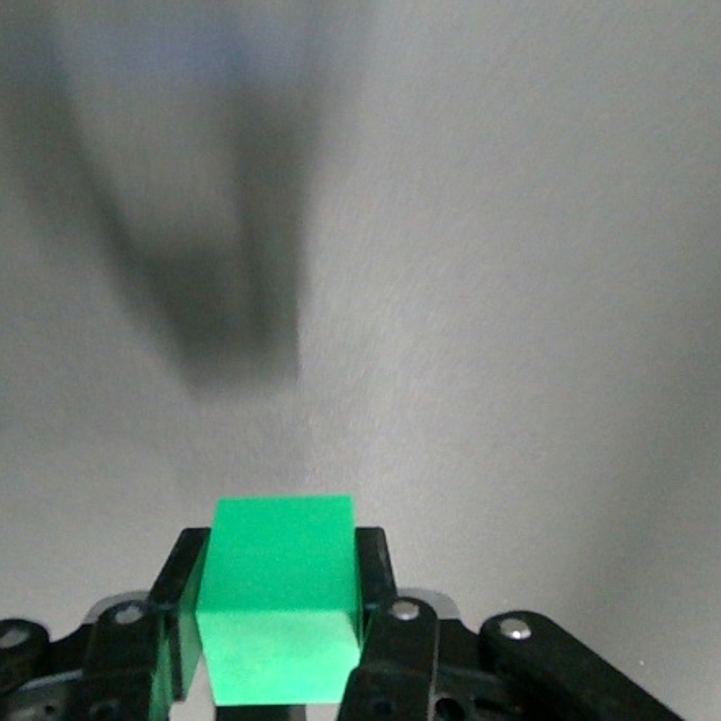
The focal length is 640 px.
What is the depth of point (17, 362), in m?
0.19
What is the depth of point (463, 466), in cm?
23.2
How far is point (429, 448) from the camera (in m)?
0.22
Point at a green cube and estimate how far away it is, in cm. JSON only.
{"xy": [282, 595], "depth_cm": 13.5}
